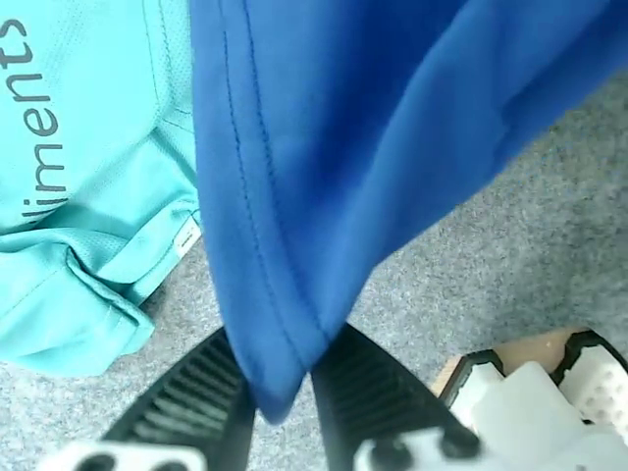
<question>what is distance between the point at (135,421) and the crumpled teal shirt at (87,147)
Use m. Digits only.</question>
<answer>0.131</answer>
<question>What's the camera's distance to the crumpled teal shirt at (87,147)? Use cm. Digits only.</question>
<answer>17.8</answer>
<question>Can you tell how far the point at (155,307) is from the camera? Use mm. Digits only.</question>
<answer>218</answer>
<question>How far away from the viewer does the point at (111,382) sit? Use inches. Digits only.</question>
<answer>9.3</answer>
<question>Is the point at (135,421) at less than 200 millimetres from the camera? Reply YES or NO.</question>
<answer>YES</answer>
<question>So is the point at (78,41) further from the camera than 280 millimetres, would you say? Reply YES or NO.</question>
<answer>NO</answer>
